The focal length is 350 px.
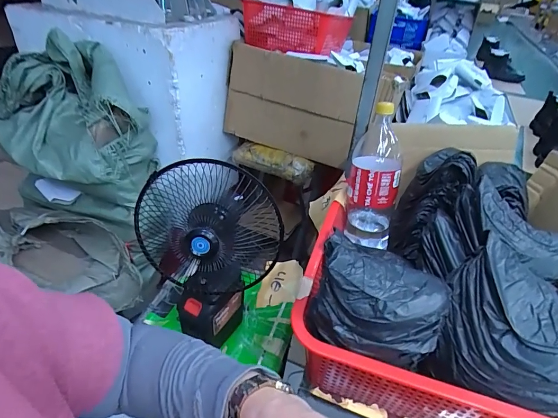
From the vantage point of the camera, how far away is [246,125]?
4.437ft

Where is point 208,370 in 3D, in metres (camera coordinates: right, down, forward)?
(-0.051, 0.117, 0.254)

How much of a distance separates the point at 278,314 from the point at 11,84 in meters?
0.995

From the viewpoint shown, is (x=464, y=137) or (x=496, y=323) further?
(x=464, y=137)

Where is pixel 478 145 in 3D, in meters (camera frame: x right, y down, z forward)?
(0.399, -0.128, 0.705)

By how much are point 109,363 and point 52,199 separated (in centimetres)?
113.5

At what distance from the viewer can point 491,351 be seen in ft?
1.303

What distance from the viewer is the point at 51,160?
3.285 feet

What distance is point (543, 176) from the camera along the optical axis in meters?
0.648

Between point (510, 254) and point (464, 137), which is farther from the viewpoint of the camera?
point (464, 137)

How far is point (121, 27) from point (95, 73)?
0.152 m

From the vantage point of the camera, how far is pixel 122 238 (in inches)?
45.78

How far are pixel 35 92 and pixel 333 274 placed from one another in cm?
107.8

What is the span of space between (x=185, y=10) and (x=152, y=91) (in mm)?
301

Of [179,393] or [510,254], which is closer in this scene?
[179,393]

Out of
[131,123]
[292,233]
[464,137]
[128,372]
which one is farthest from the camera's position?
[292,233]

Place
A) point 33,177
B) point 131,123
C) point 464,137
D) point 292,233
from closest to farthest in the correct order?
point 464,137 → point 131,123 → point 33,177 → point 292,233

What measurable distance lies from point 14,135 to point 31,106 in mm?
102

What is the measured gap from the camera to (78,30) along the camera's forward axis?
1095 mm

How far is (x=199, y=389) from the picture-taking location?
243 mm

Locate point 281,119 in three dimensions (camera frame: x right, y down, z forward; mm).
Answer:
(11, -328, 1297)

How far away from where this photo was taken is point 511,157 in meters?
0.697

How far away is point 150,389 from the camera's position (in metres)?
0.297
